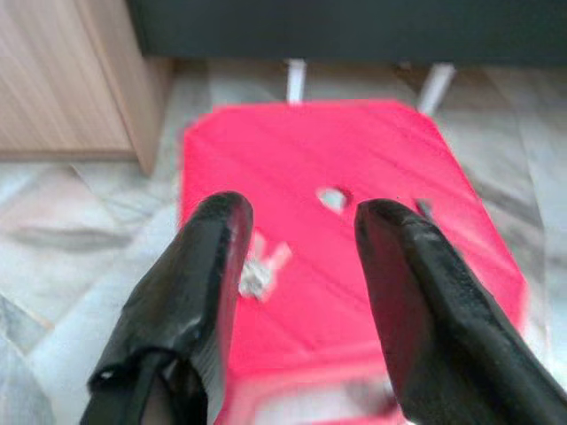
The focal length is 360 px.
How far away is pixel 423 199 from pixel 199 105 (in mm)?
878

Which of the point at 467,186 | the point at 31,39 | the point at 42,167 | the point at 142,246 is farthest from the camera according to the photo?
the point at 42,167

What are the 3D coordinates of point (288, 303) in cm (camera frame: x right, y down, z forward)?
(0.7, 6.5, 24.2)

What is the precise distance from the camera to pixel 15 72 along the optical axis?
2.066 ft

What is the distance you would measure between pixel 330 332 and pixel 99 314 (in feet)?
1.957

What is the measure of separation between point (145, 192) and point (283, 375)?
2.378 feet

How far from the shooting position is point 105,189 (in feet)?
2.807

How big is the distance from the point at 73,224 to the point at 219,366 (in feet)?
2.808

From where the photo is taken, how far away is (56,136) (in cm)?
76.2

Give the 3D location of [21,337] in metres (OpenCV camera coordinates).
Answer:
(-0.463, 0.235, 0.647)

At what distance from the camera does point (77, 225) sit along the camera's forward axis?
2.610 ft

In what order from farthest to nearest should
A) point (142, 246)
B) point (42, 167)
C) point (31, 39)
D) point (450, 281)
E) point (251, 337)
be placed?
point (42, 167), point (142, 246), point (31, 39), point (251, 337), point (450, 281)

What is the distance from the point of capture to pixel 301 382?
219 mm

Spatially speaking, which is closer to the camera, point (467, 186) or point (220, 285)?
point (220, 285)

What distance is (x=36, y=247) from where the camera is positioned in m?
0.760

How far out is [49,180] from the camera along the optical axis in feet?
2.837

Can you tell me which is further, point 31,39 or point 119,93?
point 119,93

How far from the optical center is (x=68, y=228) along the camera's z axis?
2.588 feet

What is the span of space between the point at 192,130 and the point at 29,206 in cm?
68.4

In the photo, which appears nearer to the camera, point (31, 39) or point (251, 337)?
point (251, 337)

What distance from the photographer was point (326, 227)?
27.9 centimetres

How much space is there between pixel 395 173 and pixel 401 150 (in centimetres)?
3.3

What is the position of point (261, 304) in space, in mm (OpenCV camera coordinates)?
(-11, 65, 240)
